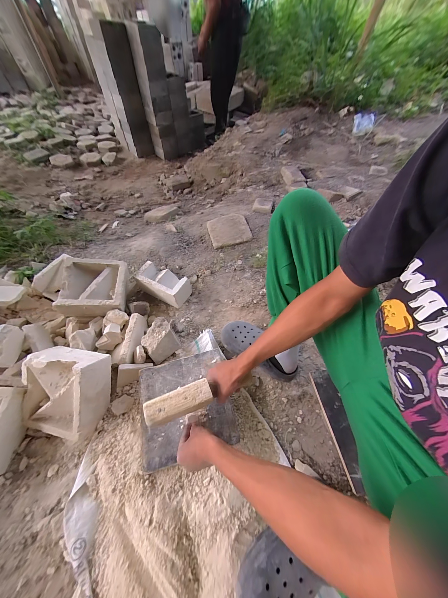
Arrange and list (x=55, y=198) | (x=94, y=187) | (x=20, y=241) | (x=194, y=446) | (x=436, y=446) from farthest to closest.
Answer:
(x=94, y=187), (x=55, y=198), (x=20, y=241), (x=194, y=446), (x=436, y=446)

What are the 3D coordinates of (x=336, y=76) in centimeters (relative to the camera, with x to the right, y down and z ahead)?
(103.0, -203.2, 176.2)

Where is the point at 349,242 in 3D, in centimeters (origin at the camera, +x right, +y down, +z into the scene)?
(18.7, -8.4, 28.8)

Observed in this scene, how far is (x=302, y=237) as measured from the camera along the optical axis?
1.290 ft

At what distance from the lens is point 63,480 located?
485 millimetres

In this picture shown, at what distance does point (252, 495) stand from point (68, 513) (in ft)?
1.57

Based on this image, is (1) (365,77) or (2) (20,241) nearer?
(2) (20,241)

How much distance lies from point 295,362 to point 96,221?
5.398 ft

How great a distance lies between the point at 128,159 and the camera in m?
1.92

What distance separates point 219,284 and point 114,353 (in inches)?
18.40

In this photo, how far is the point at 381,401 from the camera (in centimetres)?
30.7

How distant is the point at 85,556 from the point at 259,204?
1356mm

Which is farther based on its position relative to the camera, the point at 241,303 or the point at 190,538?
the point at 241,303

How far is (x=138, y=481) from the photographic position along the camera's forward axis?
44.8 cm

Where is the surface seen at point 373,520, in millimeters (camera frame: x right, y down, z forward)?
(153, 226, 197)

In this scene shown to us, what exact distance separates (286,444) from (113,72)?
2278mm

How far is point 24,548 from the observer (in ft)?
1.40

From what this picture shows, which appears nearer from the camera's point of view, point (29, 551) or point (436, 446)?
point (436, 446)

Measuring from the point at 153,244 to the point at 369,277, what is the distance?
0.92 meters

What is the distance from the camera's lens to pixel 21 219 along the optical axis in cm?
118.9

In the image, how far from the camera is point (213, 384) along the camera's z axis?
0.47m

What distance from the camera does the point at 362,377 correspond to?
1.132 ft

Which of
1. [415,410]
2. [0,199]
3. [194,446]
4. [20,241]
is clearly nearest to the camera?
[415,410]
